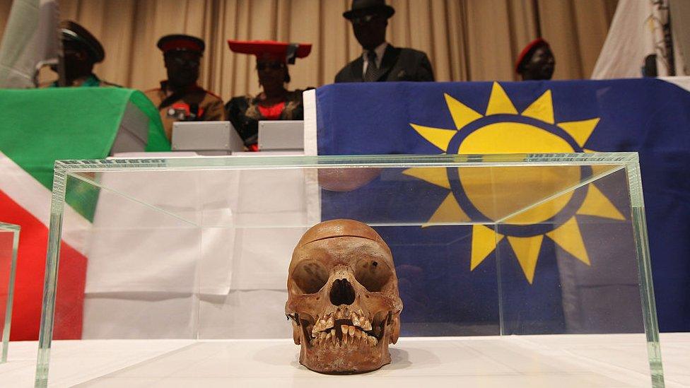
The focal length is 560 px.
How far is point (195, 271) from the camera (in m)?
0.950
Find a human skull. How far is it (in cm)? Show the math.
Location: (343, 297)
Edge pixels: (337, 220), (348, 372)
Apparent size = sqrt((348 - 337)**2 + (372 - 220)**2) = 152 px
Real size ~ 19.0 cm
Distance from the camera = focal length * real size / apparent size = 560 * 19.0 / 152 = 70.0 cm
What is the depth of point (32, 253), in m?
0.912
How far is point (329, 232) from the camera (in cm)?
71.2
